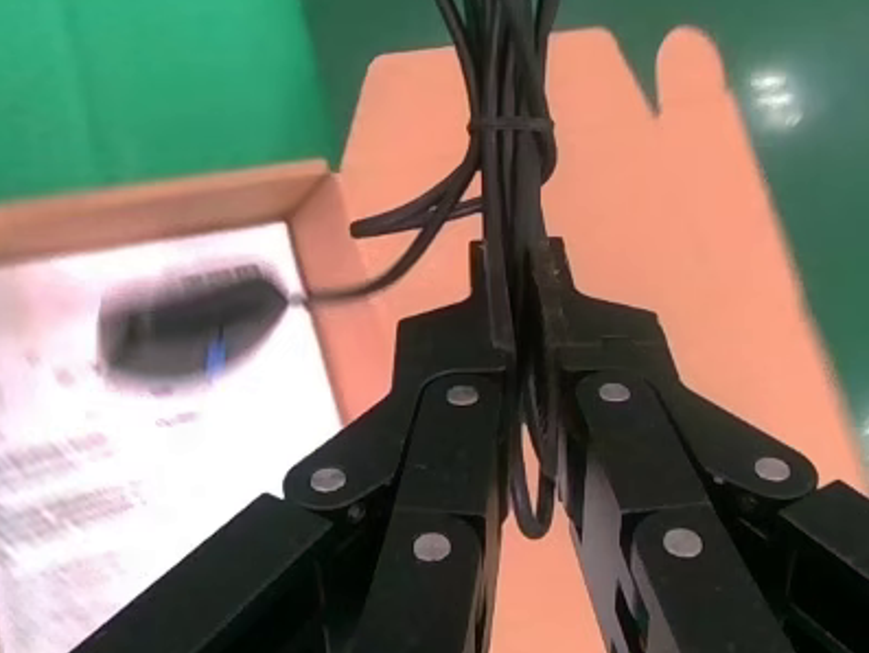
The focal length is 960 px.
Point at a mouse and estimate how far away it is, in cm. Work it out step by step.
Position in the image: (178, 329)
Edges: (99, 350), (285, 309)
Apparent span = √((285 - 99)² + (350 - 309)²) = 190 px
True span ≈ 7.4 cm
Depth = focal length × true span / apparent span = 960 × 7.4 / 190 = 37.4 cm
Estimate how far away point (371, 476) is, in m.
0.103
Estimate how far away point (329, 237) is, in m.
0.394
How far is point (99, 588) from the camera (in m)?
0.334
